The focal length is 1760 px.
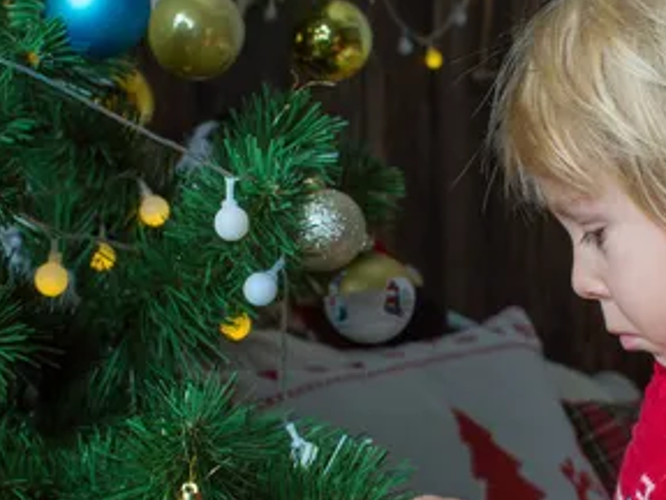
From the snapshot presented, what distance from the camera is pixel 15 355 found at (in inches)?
46.6

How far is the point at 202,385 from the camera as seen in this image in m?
1.12

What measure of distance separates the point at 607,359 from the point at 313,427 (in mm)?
1499

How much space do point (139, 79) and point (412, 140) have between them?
95 cm

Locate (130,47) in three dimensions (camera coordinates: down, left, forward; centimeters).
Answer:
(-14, 14, 120)

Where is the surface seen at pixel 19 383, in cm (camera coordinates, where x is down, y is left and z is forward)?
(10, 23, 131)

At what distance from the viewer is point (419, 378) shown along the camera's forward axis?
1.83 metres

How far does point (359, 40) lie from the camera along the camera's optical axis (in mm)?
1447

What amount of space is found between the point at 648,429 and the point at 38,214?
556 mm

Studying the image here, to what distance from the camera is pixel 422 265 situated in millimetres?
2352

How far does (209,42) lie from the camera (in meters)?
1.22

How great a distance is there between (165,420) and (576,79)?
1.07ft

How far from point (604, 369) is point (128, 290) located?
1449 millimetres

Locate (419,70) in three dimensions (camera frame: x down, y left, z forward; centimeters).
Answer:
(-23, -11, 231)

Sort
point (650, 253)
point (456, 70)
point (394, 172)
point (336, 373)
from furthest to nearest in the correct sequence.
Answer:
point (456, 70), point (336, 373), point (394, 172), point (650, 253)

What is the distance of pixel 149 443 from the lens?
3.39 ft

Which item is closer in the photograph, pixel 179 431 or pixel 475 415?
pixel 179 431

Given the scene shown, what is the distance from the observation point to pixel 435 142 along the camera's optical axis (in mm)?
2342

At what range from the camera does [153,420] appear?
1.06m

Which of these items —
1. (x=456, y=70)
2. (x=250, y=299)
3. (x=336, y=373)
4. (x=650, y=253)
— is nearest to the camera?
(x=650, y=253)

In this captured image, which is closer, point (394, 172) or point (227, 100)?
point (394, 172)

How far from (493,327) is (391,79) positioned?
1.36 feet

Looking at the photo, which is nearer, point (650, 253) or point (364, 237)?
point (650, 253)
